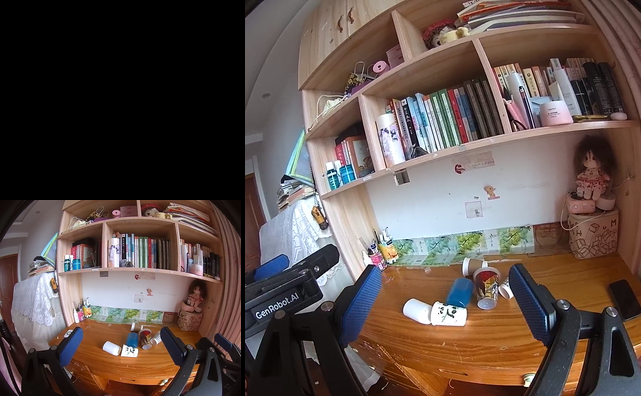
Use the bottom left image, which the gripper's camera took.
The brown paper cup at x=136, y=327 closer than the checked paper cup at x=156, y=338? no
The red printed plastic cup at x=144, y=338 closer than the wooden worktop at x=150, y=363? no
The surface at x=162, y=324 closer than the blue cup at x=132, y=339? no
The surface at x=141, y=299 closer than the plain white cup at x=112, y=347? no
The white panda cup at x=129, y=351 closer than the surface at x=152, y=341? yes
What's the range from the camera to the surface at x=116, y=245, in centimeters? approx. 44.3 centimeters
